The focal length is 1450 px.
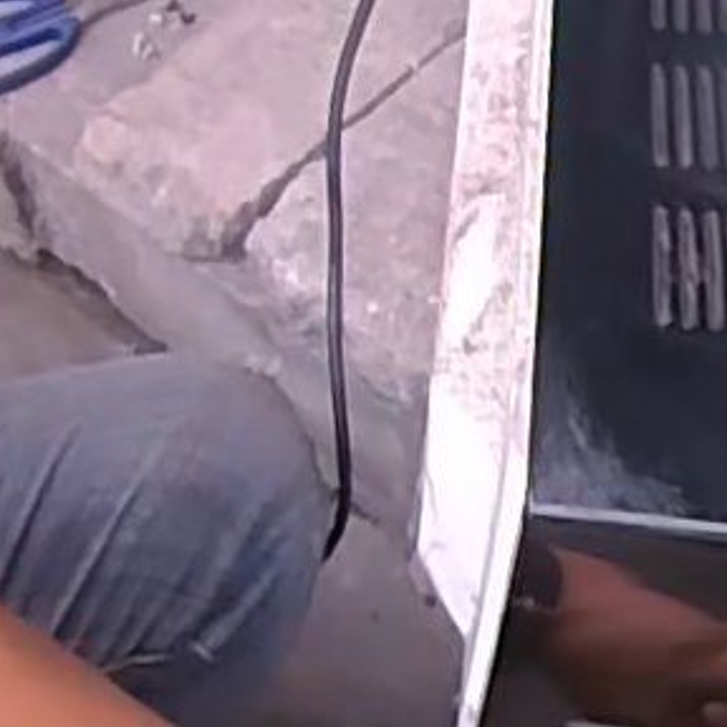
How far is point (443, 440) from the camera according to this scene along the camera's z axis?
1.500 ft

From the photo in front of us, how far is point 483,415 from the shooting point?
42.8cm

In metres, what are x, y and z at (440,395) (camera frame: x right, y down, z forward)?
(0.023, 0.009, 0.445)

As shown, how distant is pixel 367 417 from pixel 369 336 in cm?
5.6

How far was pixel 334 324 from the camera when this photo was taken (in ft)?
2.358

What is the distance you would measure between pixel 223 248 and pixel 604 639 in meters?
0.322

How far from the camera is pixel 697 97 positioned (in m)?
0.433

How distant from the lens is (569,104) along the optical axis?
1.412 ft

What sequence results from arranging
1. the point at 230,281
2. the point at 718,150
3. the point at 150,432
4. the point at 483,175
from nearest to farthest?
the point at 718,150 < the point at 483,175 < the point at 150,432 < the point at 230,281

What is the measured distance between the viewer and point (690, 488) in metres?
0.364

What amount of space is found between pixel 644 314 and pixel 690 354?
16 millimetres

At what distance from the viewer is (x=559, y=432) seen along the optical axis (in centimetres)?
37.0

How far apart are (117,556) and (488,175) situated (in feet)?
0.751

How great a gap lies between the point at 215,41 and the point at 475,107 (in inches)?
14.14

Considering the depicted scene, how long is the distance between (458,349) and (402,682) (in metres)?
0.433

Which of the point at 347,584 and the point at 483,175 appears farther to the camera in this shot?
the point at 347,584

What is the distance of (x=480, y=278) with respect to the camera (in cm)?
45.3

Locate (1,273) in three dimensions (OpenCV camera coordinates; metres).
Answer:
(-0.241, -0.059, 0.953)

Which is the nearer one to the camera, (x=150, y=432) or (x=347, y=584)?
(x=150, y=432)

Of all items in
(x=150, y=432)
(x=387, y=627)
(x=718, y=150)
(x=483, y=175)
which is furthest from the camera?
(x=387, y=627)

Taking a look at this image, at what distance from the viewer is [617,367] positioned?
14.88 inches

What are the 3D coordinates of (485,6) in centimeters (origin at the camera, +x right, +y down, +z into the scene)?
(4.5, -13.1, 52.4)

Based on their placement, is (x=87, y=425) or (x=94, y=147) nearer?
(x=87, y=425)
